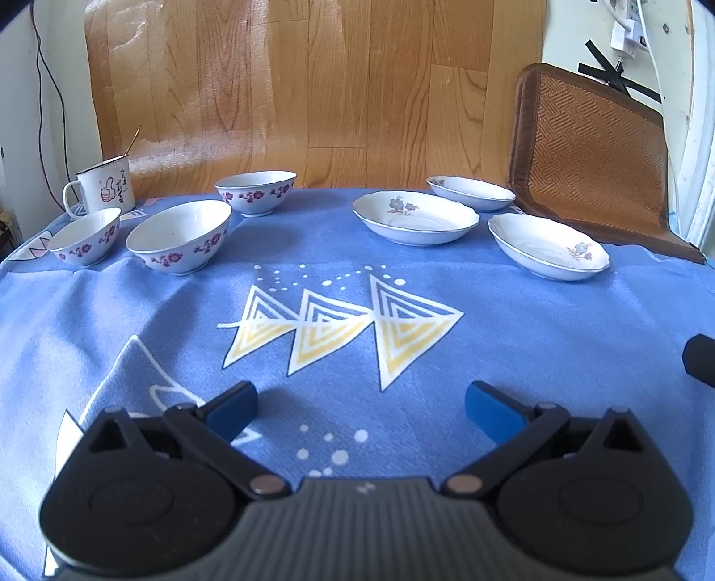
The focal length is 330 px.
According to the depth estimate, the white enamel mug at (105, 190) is 13.2 inches from the camera.
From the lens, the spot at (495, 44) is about 13.8 inches away.
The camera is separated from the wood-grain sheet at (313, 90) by 16.1 inches.
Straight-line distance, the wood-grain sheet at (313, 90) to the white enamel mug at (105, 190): 13.0 inches.
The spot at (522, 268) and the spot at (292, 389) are 7.9 inches apart.
